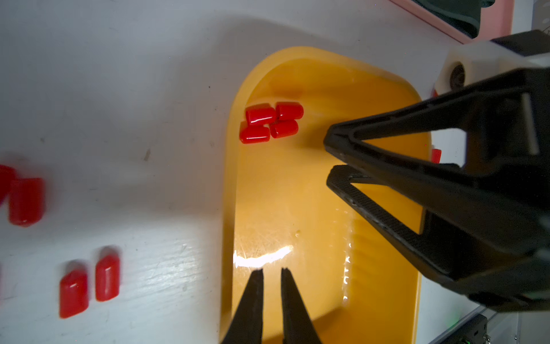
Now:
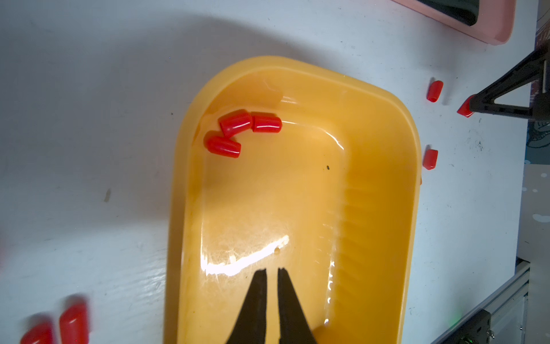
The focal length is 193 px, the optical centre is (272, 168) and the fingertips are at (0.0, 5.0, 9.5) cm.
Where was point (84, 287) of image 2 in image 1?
[118, 240]
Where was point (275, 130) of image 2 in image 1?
[297, 117]
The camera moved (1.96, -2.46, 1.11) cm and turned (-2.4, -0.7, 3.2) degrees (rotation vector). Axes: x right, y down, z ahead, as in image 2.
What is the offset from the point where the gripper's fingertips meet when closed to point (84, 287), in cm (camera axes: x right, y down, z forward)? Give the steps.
In image 1: (118, 240)
Lens distortion: small
Without the rotation = (118, 240) rotated by (2.4, 0.7, -3.2) degrees = (128, 238)
Shift in y = 238 - 287 = -49 px
Pixels from centre = 238 - 168 = 70 px
Depth = (focal length × move down - pixels from centre × move ahead) / shift = (193 × (-2.46) - 70 × 1.11) / (-49) = (-474.78 - 77.7) / (-49) = -552.48 / (-49) = 11.3 cm
Right of the camera ≈ -11.1 cm
Down from the camera ≈ 6.5 cm
Offset = (right, down, depth) - fingertips = (-11.1, 6.5, 11.3) - (0.0, 5.0, 9.5) = (-11.1, 1.5, 1.8) cm
If I closed now, would that point be between the fingertips? no
